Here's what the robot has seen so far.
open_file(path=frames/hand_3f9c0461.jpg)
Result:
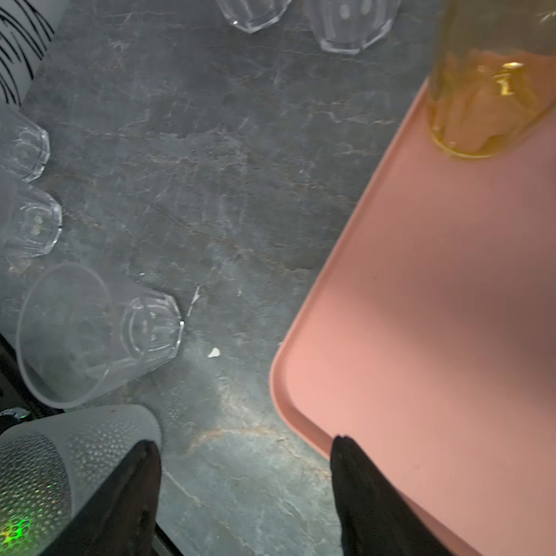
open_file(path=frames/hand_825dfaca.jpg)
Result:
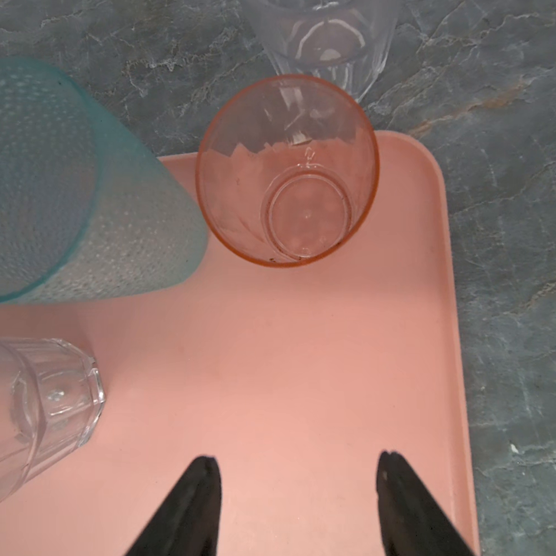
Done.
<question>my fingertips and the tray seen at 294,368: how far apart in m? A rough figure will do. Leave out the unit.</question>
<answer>0.12</answer>
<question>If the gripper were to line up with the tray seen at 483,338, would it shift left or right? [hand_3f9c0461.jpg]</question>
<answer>right</answer>
